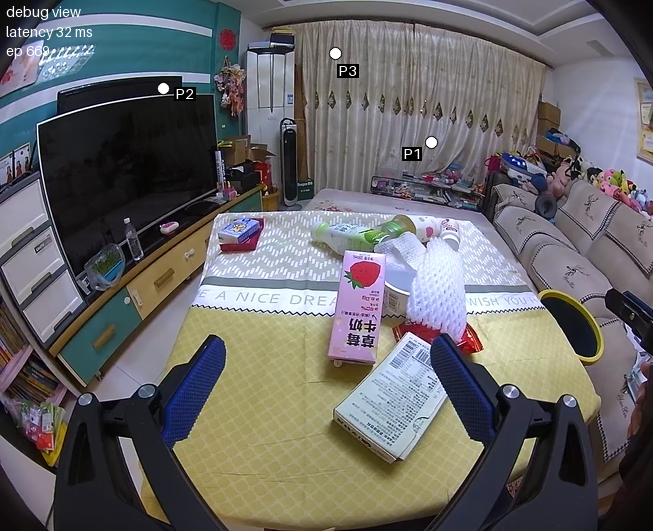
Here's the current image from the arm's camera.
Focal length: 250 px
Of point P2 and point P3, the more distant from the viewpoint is point P3.
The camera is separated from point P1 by 2.5 m.
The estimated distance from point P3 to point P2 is 1.9 m.
